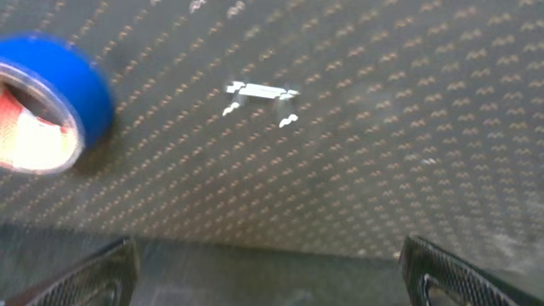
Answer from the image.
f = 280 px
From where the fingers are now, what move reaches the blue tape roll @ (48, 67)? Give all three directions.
0.149 metres left, 0.039 metres up, 0.112 metres forward.
